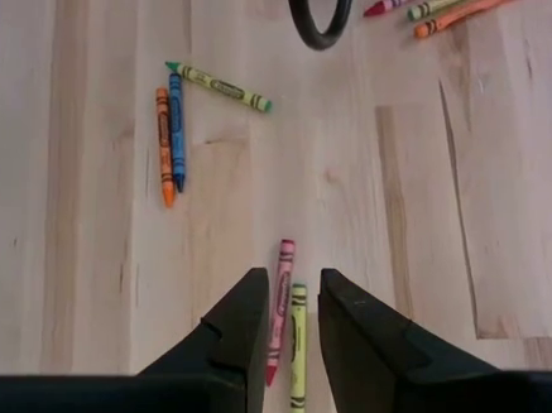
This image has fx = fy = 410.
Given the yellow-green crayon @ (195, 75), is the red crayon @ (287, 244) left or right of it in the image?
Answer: Right
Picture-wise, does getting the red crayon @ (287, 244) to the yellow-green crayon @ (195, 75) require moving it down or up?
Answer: Up
